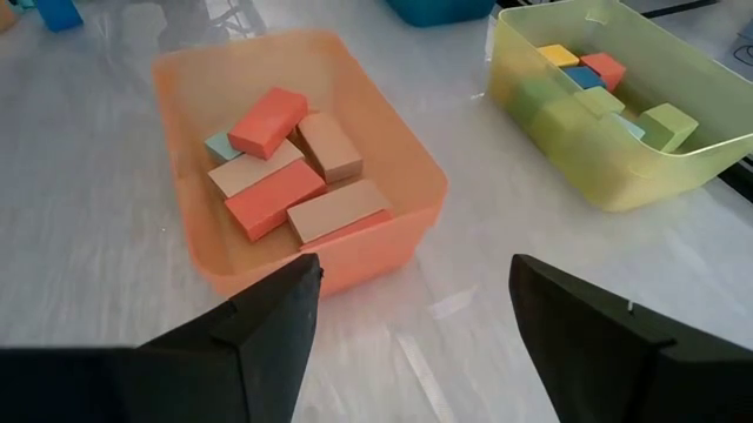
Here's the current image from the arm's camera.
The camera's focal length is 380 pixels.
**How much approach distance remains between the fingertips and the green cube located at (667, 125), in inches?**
Approx. 8.0 inches.

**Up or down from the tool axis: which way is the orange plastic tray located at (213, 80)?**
Up.

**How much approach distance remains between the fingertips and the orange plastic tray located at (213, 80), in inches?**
Approx. 7.4 inches.

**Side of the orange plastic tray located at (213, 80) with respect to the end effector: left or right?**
Left.

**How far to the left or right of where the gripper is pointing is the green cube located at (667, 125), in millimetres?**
Right: 215 millimetres.

